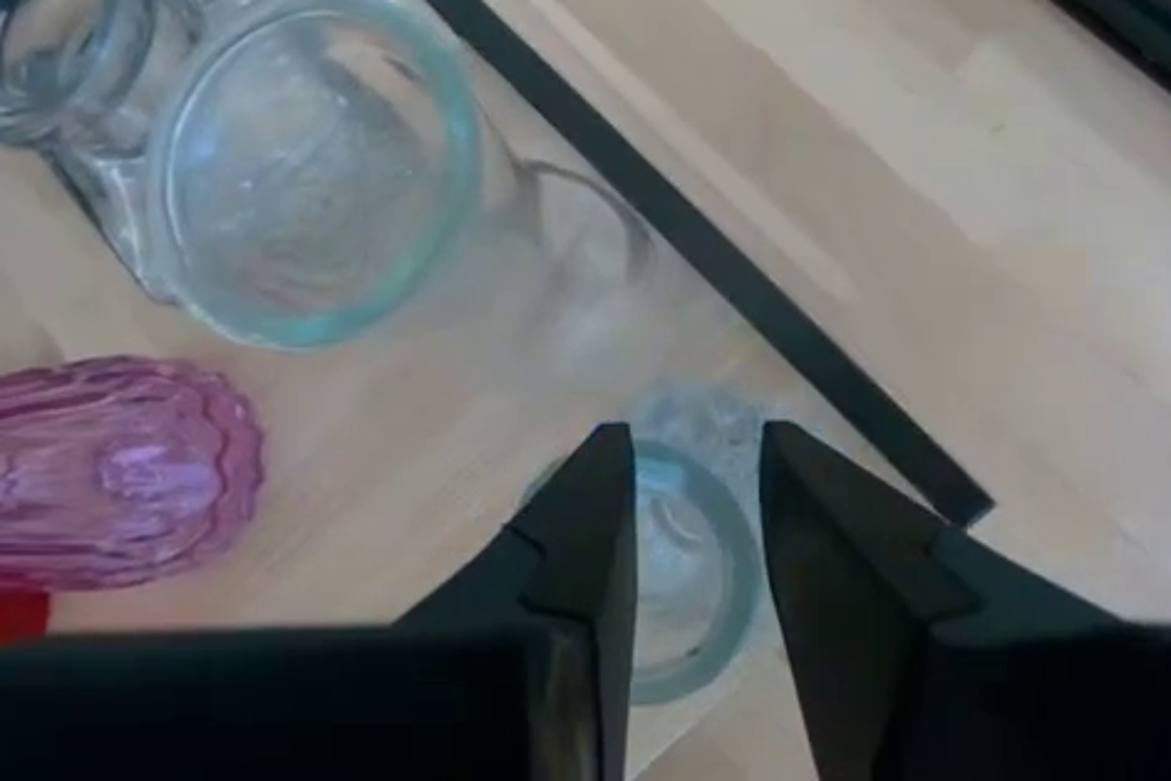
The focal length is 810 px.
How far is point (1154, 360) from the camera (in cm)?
34.0
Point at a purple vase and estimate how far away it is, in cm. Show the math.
Position in the image: (50, 479)
Opposite edges: (39, 370), (39, 586)
Size in the image = 586 - 370 = 216 px
True size: about 5.6 cm
Distance from the camera = focal length * true size / size in the image = 810 * 5.6 / 216 = 21.0 cm
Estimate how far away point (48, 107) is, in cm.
14.1
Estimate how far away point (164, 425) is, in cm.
22.7
